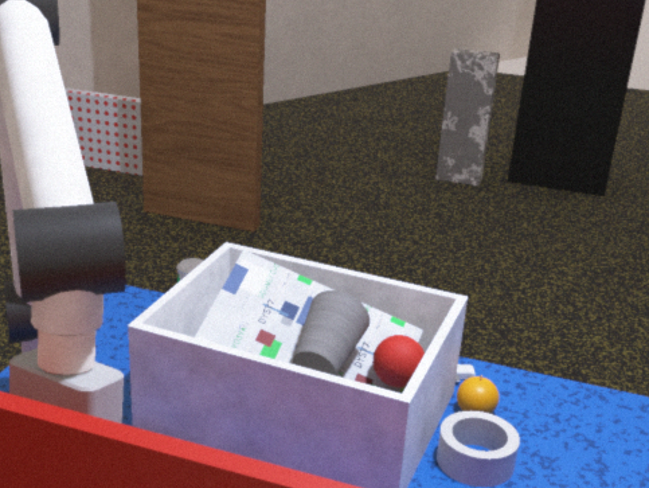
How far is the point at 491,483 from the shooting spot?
4.104 ft

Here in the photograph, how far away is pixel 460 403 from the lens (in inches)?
54.54

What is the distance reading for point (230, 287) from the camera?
4.467 ft

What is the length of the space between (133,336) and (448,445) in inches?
17.85

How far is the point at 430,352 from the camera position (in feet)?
4.041

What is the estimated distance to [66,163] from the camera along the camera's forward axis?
2.850 feet

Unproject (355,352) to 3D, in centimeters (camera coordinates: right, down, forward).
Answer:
(4.5, 15.9, 134.3)

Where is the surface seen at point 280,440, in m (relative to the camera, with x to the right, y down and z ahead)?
(-0.059, 0.263, 1.225)

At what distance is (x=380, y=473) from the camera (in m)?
1.184

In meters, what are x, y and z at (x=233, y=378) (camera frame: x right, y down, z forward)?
(-0.121, 0.178, 1.214)

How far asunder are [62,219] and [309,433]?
0.521m

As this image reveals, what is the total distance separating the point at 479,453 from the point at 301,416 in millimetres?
246

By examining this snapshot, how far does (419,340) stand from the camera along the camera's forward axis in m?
1.424

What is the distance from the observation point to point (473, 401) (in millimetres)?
1367

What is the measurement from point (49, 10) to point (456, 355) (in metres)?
0.764

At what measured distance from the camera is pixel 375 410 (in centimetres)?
114.9

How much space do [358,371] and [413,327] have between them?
0.400 feet

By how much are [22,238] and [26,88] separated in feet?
0.664
